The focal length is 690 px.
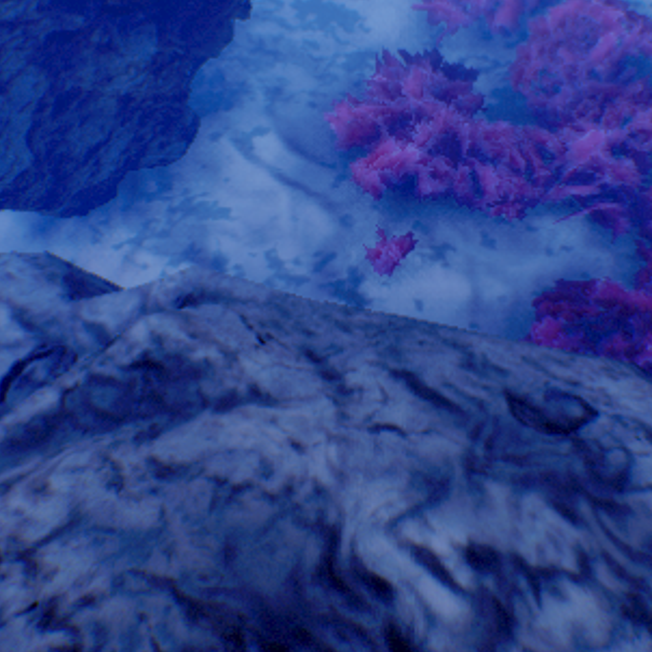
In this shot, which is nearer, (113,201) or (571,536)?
(571,536)

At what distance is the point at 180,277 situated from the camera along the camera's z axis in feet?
14.5

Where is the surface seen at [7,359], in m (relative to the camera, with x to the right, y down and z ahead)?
(-1.74, 0.13, 4.12)

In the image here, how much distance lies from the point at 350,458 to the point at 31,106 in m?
4.78

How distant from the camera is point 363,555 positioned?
2444 mm

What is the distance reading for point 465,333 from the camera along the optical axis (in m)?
3.88

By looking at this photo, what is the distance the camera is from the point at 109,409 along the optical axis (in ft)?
9.89

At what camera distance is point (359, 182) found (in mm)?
6565

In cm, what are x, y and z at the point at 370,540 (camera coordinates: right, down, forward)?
(16, 67, 248)

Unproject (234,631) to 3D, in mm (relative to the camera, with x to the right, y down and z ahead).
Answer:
(-245, 835, 2237)

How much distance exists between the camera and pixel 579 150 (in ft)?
19.9

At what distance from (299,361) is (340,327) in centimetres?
48

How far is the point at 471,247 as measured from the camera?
6032 mm

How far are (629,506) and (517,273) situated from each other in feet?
11.2

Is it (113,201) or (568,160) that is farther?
(113,201)

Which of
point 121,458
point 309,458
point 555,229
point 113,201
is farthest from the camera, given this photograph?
point 113,201

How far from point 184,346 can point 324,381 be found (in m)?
0.65

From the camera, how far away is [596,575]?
248 cm

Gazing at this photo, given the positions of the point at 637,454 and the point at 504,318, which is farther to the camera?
the point at 504,318

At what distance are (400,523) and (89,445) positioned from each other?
1.17 meters

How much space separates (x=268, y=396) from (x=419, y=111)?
426cm

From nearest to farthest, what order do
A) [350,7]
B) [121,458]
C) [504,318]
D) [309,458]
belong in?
[121,458], [309,458], [504,318], [350,7]

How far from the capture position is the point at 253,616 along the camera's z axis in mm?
2279
